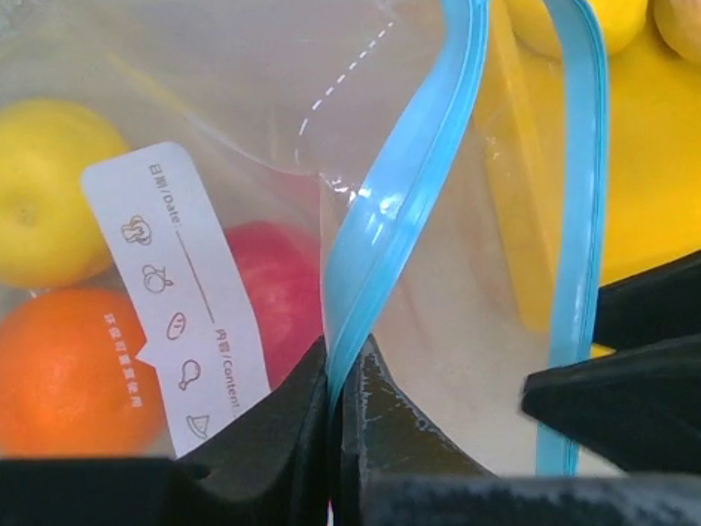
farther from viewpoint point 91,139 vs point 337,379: point 91,139
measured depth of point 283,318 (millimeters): 246
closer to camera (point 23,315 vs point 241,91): point 23,315
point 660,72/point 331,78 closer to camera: point 331,78
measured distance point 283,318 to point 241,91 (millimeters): 145
